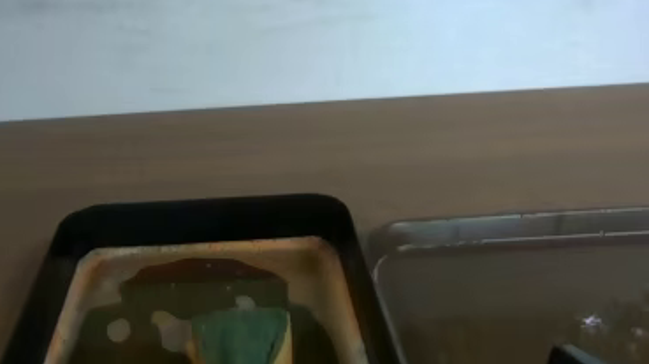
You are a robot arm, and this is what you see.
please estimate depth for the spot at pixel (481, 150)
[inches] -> 21.6
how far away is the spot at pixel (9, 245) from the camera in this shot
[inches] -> 15.5
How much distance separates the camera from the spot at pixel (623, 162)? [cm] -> 53.6
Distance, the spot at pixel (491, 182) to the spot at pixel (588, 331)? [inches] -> 6.9
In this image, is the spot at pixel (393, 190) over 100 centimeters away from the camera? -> No
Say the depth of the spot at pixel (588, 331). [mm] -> 349
